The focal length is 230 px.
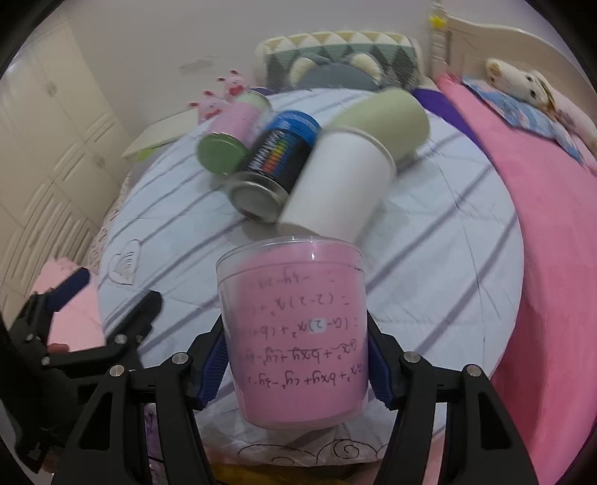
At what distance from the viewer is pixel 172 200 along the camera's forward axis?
261 millimetres

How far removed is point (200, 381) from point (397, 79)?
3.454 ft

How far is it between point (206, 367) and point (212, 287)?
11.7cm

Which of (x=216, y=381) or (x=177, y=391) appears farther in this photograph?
(x=216, y=381)

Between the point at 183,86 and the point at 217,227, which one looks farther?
the point at 183,86

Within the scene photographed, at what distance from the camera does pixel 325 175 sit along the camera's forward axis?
0.480ft

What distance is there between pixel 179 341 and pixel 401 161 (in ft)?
0.92

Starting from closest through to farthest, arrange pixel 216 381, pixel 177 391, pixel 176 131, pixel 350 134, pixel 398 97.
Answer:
pixel 177 391, pixel 216 381, pixel 350 134, pixel 398 97, pixel 176 131

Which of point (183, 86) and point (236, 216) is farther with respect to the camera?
point (183, 86)

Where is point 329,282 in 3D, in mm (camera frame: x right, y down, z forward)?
(13, 10, 85)

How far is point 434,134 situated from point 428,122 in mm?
87

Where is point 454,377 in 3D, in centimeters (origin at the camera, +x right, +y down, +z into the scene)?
(6.2, 4.7, 6.3)

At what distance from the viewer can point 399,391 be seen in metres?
0.06

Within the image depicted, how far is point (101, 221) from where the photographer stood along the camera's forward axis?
4.344 ft

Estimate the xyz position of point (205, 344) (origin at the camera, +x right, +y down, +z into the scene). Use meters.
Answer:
(-0.036, 0.036, 0.085)

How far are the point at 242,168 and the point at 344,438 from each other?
0.674 feet

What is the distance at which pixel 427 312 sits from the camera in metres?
0.14

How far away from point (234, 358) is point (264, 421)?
3.0cm

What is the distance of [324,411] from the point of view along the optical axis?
72 mm

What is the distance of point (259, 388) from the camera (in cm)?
7.7

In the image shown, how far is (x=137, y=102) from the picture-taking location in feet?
3.69

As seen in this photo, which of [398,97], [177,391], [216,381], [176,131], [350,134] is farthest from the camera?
[176,131]

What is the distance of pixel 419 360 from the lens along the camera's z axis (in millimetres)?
71
